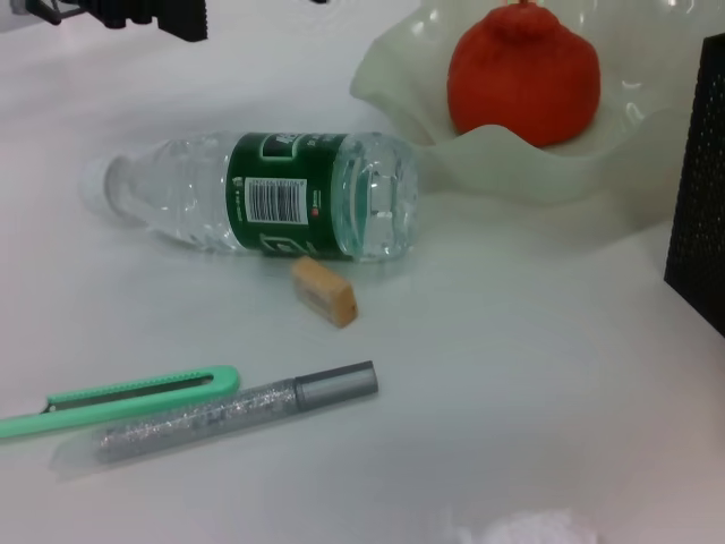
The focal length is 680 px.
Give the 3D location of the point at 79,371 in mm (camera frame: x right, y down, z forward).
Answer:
(-133, 45, 316)

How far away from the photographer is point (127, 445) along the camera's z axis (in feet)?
0.879

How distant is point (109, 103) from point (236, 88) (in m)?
0.101

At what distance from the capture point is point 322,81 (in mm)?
515

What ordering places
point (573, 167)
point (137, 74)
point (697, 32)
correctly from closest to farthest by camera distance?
1. point (573, 167)
2. point (697, 32)
3. point (137, 74)

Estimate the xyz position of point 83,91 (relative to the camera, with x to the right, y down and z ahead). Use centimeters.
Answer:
(-23.3, -14.8, 56.1)

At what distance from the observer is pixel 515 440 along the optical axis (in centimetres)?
25.5

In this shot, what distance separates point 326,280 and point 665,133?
16.3 centimetres

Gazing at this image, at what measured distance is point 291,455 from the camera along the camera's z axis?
10.42 inches

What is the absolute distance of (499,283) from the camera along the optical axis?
320mm

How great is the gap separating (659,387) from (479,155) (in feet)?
0.428

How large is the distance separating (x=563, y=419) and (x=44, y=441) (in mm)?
210

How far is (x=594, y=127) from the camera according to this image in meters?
0.407

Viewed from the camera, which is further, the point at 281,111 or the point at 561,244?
the point at 281,111

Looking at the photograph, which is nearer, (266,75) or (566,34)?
(566,34)

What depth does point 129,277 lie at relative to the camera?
36.5 centimetres

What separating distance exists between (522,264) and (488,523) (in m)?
0.134

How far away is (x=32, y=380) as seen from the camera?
316 millimetres

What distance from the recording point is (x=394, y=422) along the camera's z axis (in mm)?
269

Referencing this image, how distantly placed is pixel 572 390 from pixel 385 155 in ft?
0.438

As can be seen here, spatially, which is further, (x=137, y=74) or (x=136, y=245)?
(x=137, y=74)

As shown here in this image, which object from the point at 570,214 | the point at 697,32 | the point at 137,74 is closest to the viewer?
the point at 570,214

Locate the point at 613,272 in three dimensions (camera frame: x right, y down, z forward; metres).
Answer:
(0.111, 0.000, 0.315)
